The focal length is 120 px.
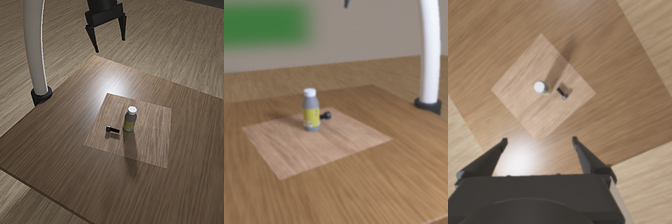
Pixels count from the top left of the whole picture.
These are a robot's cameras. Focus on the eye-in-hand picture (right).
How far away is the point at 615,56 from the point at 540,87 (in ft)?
0.945

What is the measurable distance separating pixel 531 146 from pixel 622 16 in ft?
1.896

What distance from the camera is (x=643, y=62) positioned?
435mm

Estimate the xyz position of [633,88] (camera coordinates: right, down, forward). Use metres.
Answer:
(0.256, -0.080, 0.448)

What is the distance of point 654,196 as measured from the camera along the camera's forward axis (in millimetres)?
1199

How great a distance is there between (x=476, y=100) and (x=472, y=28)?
0.973ft

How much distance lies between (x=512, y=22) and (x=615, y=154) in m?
0.644

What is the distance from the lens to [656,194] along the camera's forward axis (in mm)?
1194

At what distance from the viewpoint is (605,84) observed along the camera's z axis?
1.487ft

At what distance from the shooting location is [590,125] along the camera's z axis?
476 millimetres

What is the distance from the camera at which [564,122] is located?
48.3 centimetres

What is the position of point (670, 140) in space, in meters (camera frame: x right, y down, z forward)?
(0.387, 0.101, 0.459)

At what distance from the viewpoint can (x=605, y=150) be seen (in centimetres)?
48.3

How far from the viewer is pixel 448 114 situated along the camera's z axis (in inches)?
50.68
